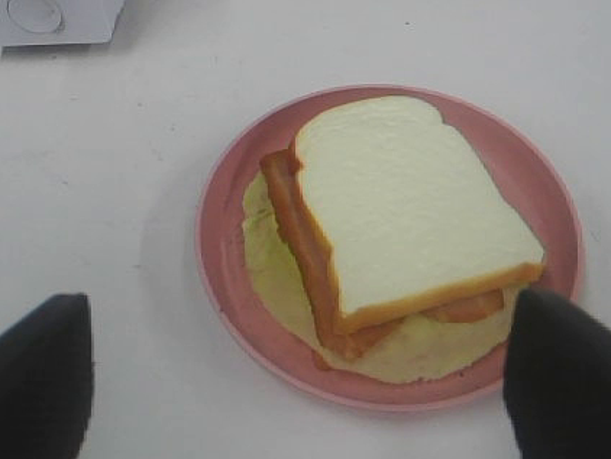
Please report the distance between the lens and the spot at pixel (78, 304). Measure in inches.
Approx. 4.4 inches.

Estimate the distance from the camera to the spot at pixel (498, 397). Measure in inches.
Approx. 14.7 inches.

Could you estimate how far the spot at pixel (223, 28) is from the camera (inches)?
Approx. 21.3 inches.

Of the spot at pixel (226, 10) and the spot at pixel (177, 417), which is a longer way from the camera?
The spot at pixel (226, 10).

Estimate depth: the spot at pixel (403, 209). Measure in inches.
Approx. 14.8 inches.

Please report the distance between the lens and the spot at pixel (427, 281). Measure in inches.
Approx. 13.8 inches.

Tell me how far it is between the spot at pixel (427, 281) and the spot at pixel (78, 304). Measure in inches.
Approx. 10.1 inches.

